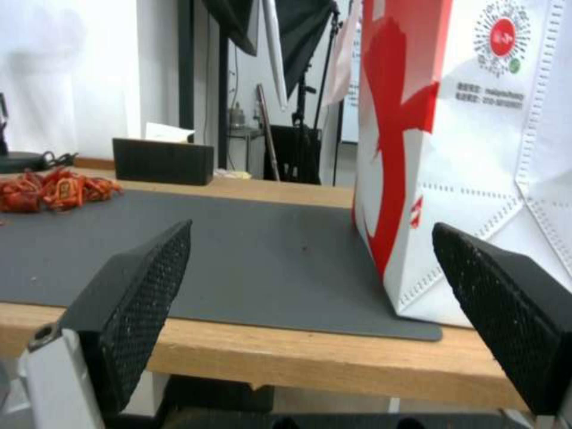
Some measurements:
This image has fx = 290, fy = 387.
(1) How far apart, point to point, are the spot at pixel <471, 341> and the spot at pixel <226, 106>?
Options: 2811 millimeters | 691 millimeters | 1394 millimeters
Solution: 1394 millimeters
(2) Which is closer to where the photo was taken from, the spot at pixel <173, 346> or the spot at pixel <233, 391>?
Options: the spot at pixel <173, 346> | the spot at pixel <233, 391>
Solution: the spot at pixel <173, 346>
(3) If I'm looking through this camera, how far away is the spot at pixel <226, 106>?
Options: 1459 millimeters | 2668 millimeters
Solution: 1459 millimeters
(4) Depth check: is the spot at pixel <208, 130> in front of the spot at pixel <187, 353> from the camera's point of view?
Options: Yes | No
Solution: No
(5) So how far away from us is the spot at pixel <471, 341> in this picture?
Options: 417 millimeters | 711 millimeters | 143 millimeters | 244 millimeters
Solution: 244 millimeters
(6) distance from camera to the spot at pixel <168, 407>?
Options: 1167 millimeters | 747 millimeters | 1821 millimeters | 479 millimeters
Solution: 1167 millimeters
